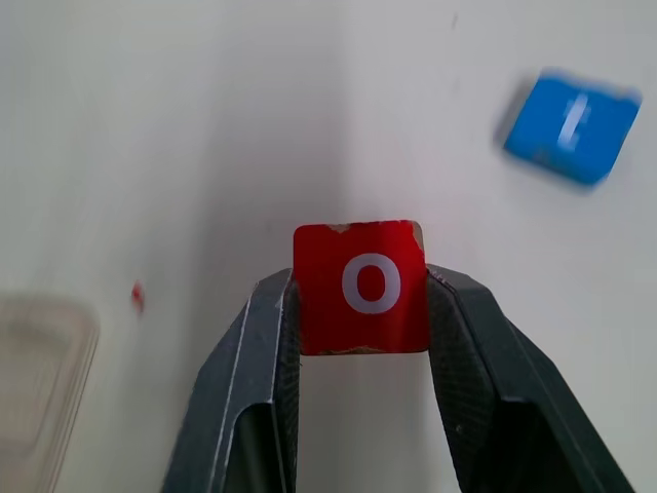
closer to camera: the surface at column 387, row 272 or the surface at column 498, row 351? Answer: The surface at column 498, row 351
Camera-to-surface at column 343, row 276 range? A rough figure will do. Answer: 96 mm
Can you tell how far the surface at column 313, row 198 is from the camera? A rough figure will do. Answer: 142 mm
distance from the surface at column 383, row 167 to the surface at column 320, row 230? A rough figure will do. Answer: 53 mm
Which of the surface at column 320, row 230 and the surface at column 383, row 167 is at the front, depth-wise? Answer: The surface at column 320, row 230
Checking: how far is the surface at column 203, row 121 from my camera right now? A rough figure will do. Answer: 155 mm
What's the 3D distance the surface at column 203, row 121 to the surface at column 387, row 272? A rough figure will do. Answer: 101 mm
